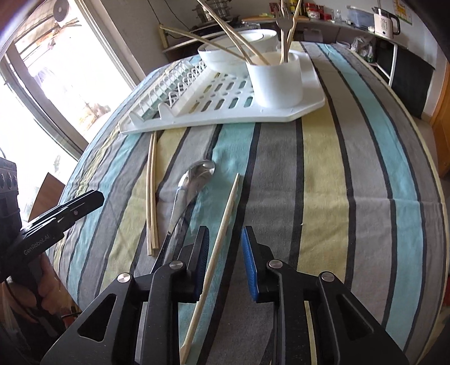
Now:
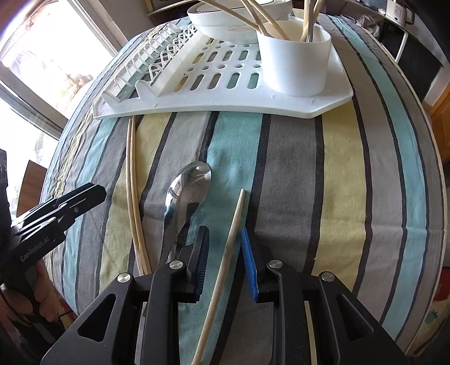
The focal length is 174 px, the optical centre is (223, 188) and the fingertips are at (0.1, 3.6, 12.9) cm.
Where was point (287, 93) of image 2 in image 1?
[272, 107]
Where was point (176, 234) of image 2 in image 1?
[184, 210]
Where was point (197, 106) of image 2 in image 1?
[206, 120]
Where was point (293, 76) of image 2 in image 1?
[274, 92]
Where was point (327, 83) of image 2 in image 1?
[304, 96]
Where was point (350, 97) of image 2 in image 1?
[322, 103]
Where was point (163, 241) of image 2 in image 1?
[172, 218]
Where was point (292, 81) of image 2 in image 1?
[274, 96]
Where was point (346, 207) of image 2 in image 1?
[326, 183]
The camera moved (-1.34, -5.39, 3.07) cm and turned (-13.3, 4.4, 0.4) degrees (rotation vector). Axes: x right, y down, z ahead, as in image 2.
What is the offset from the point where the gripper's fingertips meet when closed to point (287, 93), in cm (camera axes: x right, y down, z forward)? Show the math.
Same point in image 1: (272, 107)
Lens distortion: large, but it mostly cancels out here
With the camera's turn undone = (272, 107) rotated by (13.3, -4.4, -0.4) degrees = (263, 53)
Parallax in y = 53 − 93 = -40 px
Pixels from centre = 53 − 188 = -135 px
Depth = (focal length × move down − pixels from centre × move ahead) / parallax = (174 × (-5.39) − (-135) × 3.07) / (-40) = (-937.86 − (-414.45)) / (-40) = -523.41 / (-40) = 13.1 cm
Right of the camera ≈ 5.7 cm
Down from the camera ≈ -8.5 cm
Offset = (right, down, depth) − fingertips = (5.7, -8.5, 13.1) − (0.1, 3.6, 12.9) = (5.6, -12.1, 0.2) cm
Between the fingers? no
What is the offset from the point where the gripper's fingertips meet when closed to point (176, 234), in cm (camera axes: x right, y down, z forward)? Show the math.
Same point in image 1: (184, 210)
Lens distortion: small
With the camera's turn undone = (184, 210) rotated by (13.3, -4.4, -0.4) degrees = (170, 170)
Parallax in y = 170 − 234 = -64 px
Pixels from centre = 170 − 188 = -18 px
Depth = (focal length × move down − pixels from centre × move ahead) / parallax = (174 × (-5.39) − (-18) × 3.07) / (-64) = (-937.86 − (-55.26)) / (-64) = -882.6 / (-64) = 13.8 cm
Right of the camera ≈ -4.0 cm
Down from the camera ≈ 3.8 cm
Offset = (right, down, depth) − fingertips = (-4.0, 3.8, 13.8) − (0.1, 3.6, 12.9) = (-4.1, 0.2, 0.9) cm
Between the fingers? maybe
